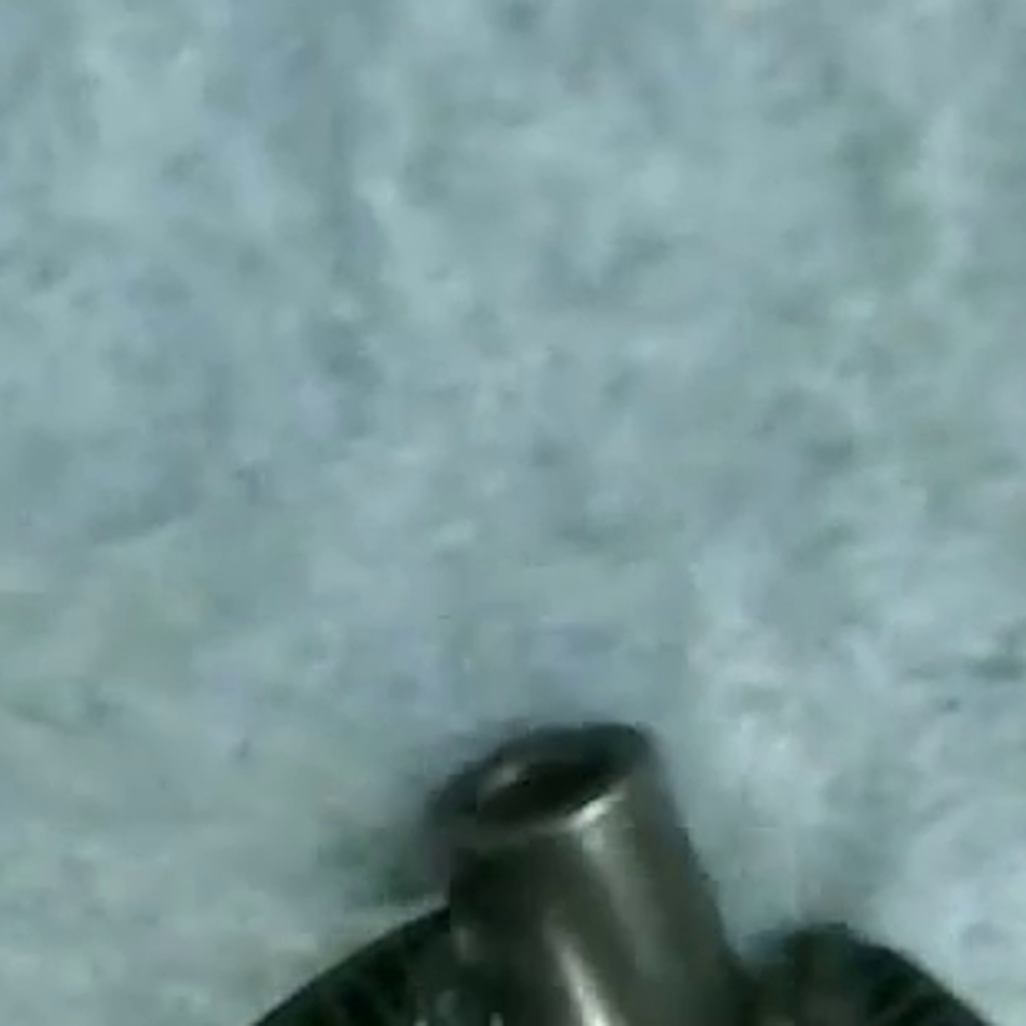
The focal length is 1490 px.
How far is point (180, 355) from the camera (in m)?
0.10
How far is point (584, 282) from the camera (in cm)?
9.7
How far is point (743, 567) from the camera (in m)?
0.10
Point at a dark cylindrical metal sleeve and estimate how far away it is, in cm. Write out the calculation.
Position in the image: (594, 934)
Opposite edges: (503, 1025), (722, 933)
Apparent size = sqrt((722 - 503)**2 + (1025 - 933)**2) = 238 px
True size ~ 1.7 cm
Distance = focal length * true size / apparent size = 1490 * 1.7 / 238 = 10.6 cm
